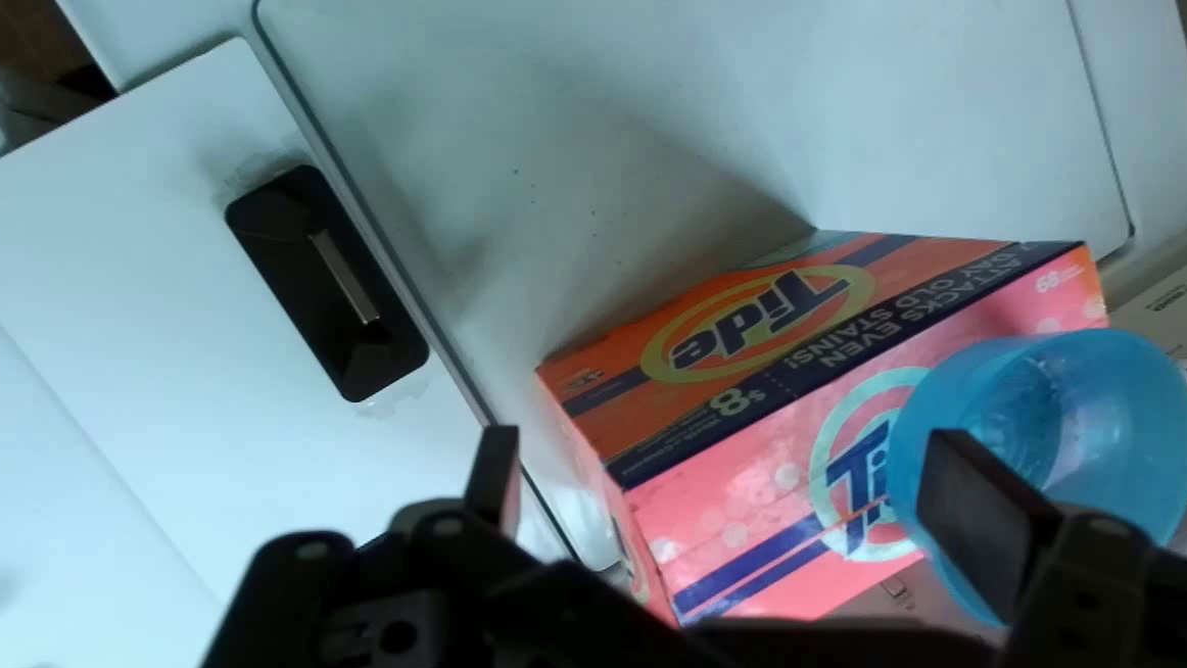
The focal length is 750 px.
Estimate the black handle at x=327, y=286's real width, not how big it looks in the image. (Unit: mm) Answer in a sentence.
For the black handle at x=327, y=286, the width is 61 millimeters.
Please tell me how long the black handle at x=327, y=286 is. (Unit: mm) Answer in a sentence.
The length of the black handle at x=327, y=286 is about 135 millimeters.
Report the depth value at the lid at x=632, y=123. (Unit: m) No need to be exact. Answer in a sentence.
The range from the camera to the lid at x=632, y=123 is 0.49 meters.
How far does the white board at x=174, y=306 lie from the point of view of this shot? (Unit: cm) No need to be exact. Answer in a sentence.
Relative to the camera, the white board at x=174, y=306 sits at a depth of 45 centimeters.
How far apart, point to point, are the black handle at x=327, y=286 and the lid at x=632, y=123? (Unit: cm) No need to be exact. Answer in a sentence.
The real-world distance between the black handle at x=327, y=286 and the lid at x=632, y=123 is approximately 22 centimeters.
